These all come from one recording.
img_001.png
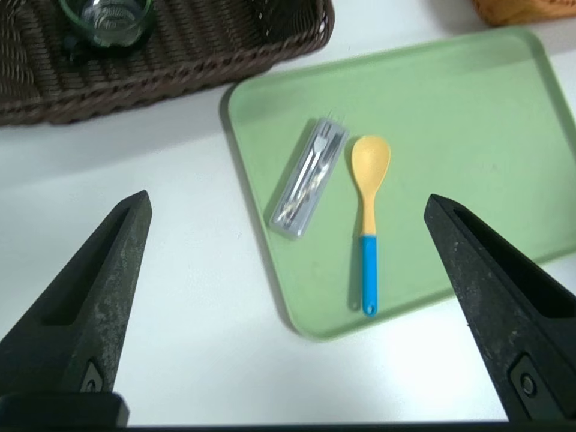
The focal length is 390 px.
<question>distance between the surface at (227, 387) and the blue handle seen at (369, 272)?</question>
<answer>0.168m.</answer>
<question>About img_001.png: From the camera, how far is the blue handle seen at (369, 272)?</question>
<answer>0.371m.</answer>
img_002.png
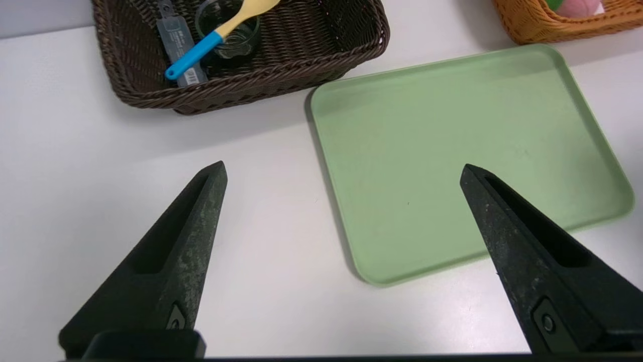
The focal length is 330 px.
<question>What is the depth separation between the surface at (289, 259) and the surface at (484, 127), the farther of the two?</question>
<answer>0.064m.</answer>
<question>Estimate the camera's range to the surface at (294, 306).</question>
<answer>0.364m.</answer>
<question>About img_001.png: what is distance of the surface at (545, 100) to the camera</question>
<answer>0.470m.</answer>
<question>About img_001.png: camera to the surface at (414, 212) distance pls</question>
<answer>0.411m.</answer>
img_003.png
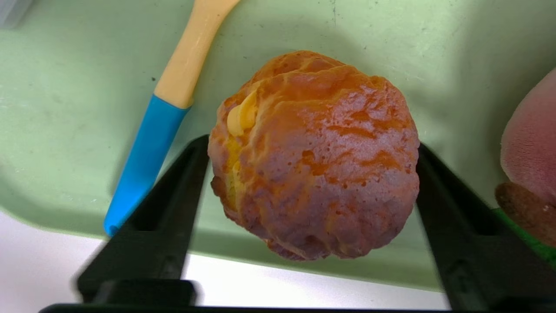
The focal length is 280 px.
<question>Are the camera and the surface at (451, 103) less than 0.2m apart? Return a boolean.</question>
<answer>True</answer>
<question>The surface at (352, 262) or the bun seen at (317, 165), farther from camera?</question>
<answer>The surface at (352, 262).</answer>
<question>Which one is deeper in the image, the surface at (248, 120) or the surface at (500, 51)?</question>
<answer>The surface at (500, 51).</answer>
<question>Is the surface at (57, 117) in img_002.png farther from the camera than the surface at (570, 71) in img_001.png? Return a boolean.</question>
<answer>False</answer>
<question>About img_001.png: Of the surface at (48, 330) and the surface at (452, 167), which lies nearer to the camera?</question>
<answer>The surface at (48, 330).</answer>
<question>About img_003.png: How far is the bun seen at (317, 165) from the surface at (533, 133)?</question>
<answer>0.079m.</answer>
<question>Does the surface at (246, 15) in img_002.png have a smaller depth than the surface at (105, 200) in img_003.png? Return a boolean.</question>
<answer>False</answer>
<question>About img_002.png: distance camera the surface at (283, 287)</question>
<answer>0.370m.</answer>
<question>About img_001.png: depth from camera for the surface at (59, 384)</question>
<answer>0.060m.</answer>
